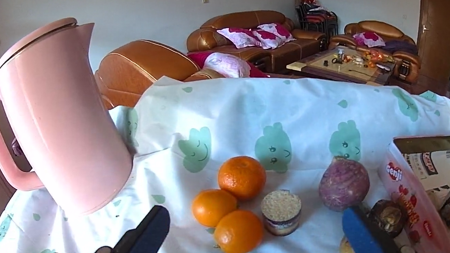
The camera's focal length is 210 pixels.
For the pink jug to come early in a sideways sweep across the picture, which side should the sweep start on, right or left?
left

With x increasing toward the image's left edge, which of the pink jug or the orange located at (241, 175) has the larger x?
the pink jug

